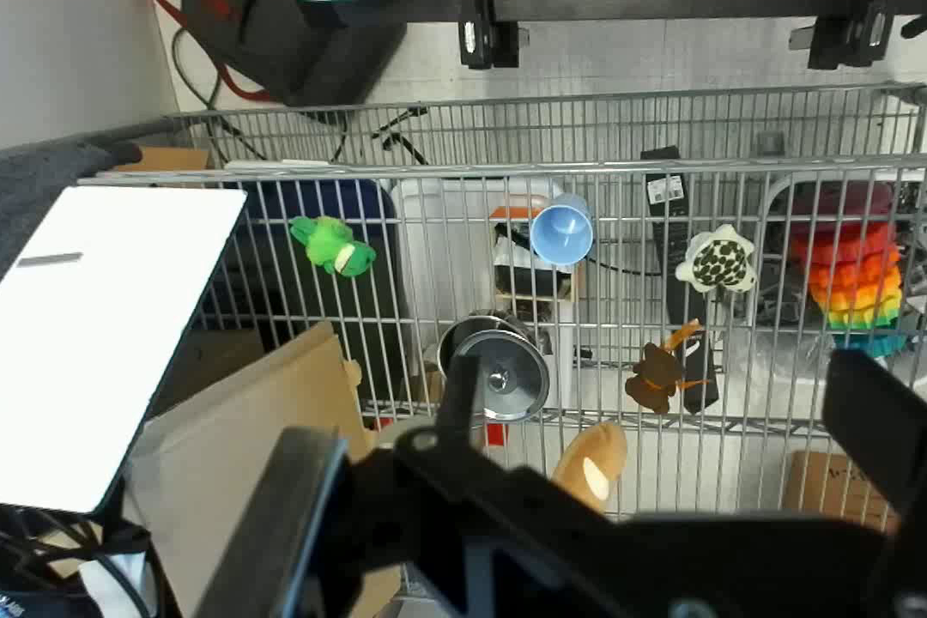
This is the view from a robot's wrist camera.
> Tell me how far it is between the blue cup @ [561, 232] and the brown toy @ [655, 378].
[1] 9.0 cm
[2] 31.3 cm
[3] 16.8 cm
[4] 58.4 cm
3
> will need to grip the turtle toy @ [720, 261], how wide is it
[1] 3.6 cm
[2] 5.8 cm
2
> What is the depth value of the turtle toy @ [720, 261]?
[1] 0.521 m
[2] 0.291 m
1
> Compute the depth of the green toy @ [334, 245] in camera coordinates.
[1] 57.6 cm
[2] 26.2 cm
1
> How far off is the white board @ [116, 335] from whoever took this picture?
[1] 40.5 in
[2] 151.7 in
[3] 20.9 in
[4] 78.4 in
3
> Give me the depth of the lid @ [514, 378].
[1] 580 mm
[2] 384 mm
1
